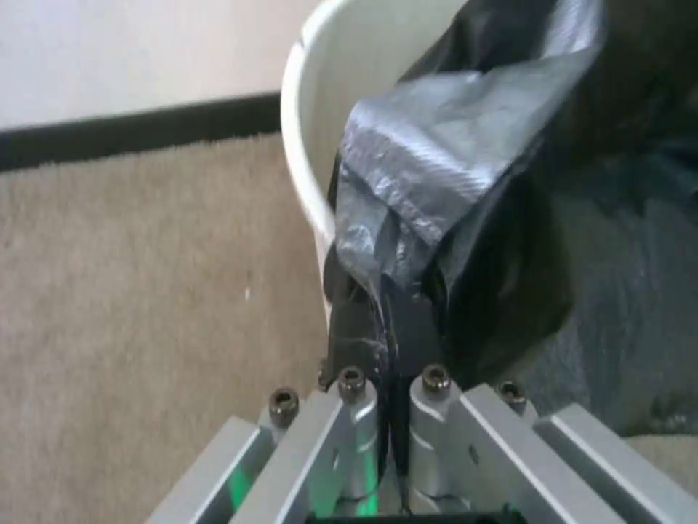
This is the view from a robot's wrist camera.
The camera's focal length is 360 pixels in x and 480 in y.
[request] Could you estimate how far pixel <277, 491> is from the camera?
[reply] 0.068 m
